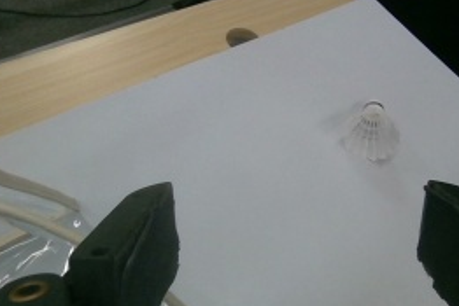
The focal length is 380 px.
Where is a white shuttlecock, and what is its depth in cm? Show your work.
Location: (374, 137)
Opposite edges: (350, 119), (397, 142)
Size in pixels = √((397 − 350)² + (142 − 119)²) = 52 px
True size ≈ 6.3 cm
Depth = focal length × true size ÷ size in pixels = 380 × 6.3 ÷ 52 = 46.0 cm
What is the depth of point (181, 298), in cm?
32.4
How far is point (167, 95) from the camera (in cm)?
41.5
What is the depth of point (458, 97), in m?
0.55
